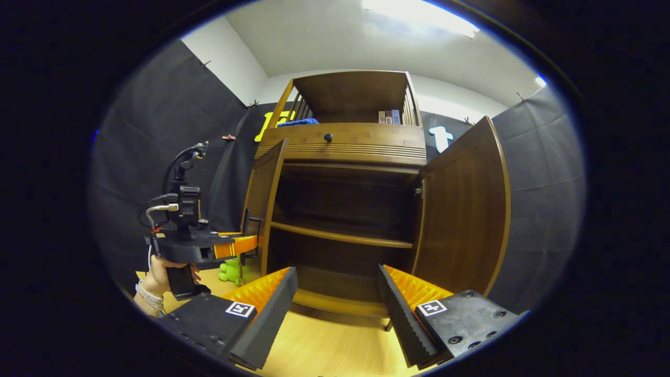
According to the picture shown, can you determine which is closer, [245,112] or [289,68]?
[245,112]

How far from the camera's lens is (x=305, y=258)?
776 mm

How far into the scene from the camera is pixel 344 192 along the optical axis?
2.656ft

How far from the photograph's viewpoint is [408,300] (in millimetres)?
77

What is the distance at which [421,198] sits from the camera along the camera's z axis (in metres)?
0.365

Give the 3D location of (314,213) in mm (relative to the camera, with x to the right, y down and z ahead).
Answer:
(-105, 122, 821)

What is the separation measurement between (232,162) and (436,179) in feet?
3.934

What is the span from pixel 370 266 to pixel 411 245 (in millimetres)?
398

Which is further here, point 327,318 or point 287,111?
point 287,111

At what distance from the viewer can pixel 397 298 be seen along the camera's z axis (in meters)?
0.083

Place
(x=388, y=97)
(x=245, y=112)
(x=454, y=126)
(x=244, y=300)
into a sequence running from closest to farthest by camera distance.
(x=244, y=300)
(x=388, y=97)
(x=454, y=126)
(x=245, y=112)

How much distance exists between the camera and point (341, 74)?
0.606 meters

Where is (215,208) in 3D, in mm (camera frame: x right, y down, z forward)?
(-794, 119, 899)

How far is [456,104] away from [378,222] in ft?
5.731

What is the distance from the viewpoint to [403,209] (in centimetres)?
72.2

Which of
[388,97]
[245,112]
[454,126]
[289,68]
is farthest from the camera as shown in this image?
[289,68]

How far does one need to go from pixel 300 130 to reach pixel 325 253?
0.627 metres

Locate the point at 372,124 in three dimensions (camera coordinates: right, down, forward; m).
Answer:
(0.111, -0.231, 0.456)

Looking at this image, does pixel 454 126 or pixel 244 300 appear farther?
pixel 454 126

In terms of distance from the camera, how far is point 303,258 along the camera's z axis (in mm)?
778

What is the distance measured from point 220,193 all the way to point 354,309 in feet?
3.494

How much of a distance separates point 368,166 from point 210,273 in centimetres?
83.6

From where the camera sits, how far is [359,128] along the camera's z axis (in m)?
0.463
